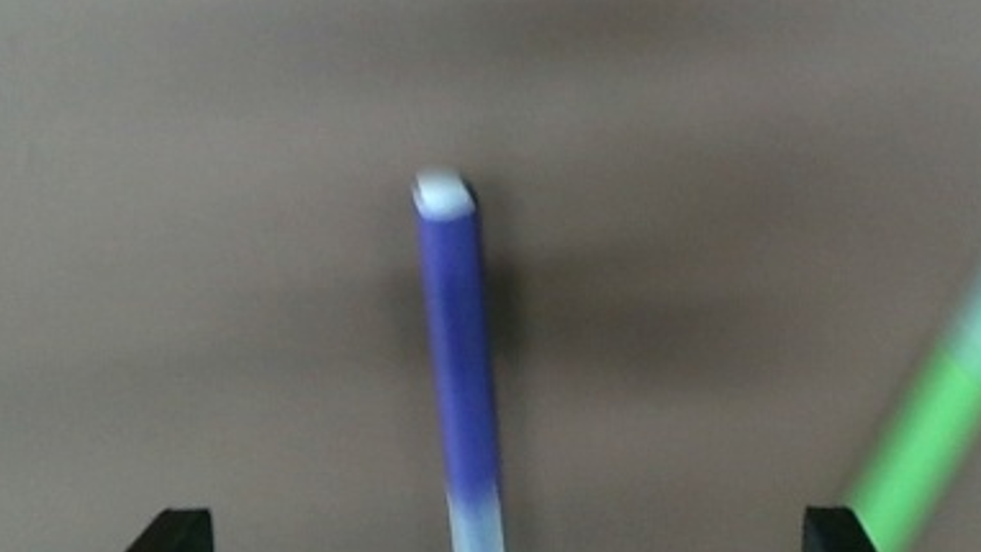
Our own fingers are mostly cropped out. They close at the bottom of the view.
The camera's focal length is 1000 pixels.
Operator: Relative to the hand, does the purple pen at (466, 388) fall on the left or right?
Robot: Left.
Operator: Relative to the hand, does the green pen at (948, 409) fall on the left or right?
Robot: Right.
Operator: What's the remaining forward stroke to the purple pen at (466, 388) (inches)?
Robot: Around 4.6 inches.
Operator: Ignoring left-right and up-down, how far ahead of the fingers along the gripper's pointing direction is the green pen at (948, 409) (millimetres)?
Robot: Around 112 millimetres.
